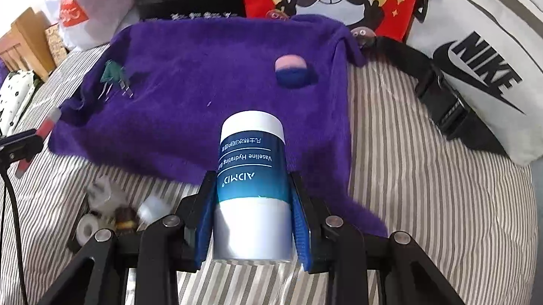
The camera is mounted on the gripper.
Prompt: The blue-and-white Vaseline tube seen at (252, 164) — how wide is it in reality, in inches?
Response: 1.3 in

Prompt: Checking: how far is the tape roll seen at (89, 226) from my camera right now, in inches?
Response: 5.7 in

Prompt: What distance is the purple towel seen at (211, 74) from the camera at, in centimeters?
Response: 26.7 cm

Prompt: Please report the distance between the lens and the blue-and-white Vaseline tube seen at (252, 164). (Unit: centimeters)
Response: 9.8 cm

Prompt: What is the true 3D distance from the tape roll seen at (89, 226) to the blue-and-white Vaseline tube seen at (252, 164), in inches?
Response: 6.5 in

